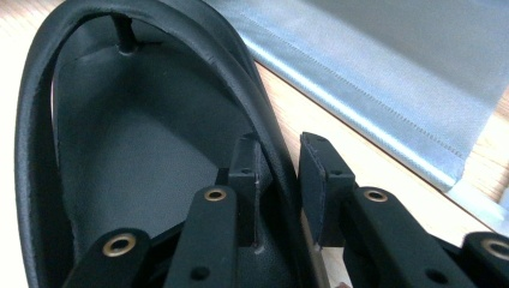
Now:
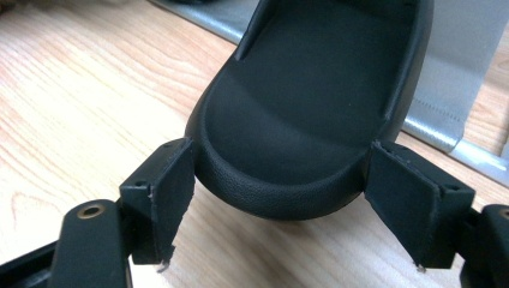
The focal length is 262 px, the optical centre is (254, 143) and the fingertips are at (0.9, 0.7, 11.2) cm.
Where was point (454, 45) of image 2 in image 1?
[467, 67]
